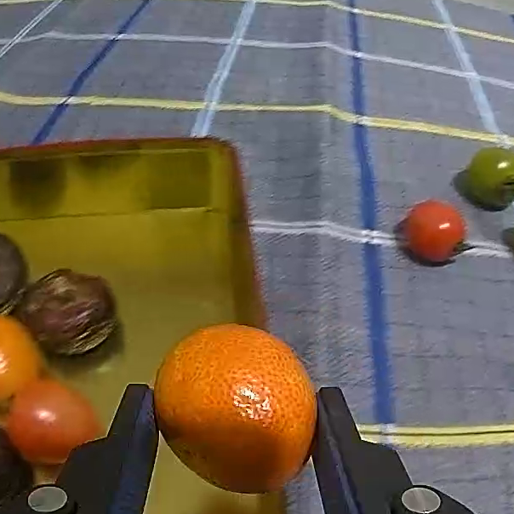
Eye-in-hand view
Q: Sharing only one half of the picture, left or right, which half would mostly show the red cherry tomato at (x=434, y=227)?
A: right
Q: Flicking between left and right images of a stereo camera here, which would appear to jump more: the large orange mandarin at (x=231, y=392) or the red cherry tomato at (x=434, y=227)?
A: the large orange mandarin
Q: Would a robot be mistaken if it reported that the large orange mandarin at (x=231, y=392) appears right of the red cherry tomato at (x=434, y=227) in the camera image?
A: yes
